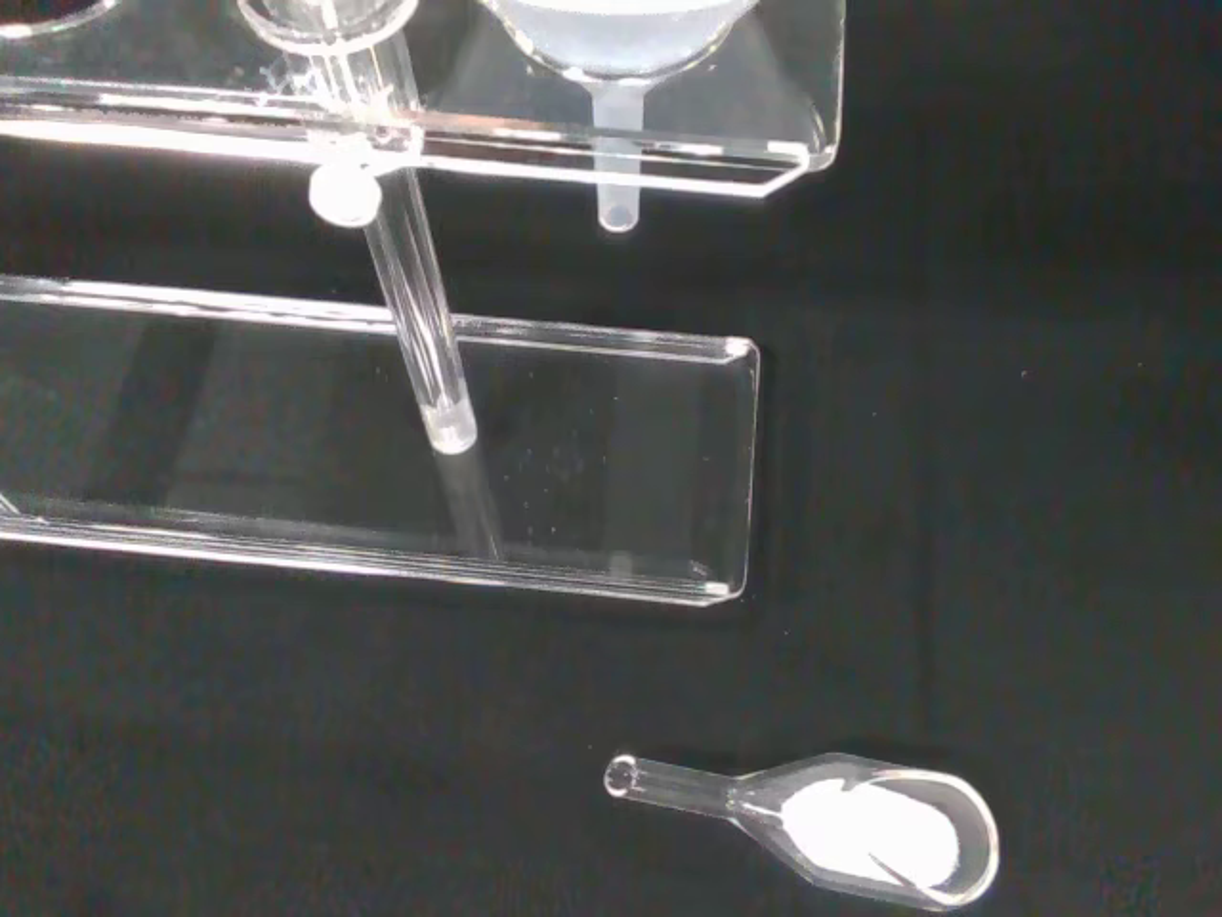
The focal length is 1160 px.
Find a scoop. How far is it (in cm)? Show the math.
Pixel: (871, 830)
Opposite edges: (605, 773), (997, 855)
Apparent span = sqrt((997 - 605)**2 + (855 - 773)**2) = 400 px
True span ~ 10.8 cm
Distance = focal length * true span / apparent span = 1160 * 10.8 / 400 = 31.3 cm
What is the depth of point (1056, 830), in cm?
32.7
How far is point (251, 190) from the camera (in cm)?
43.9
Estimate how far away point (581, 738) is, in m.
0.340
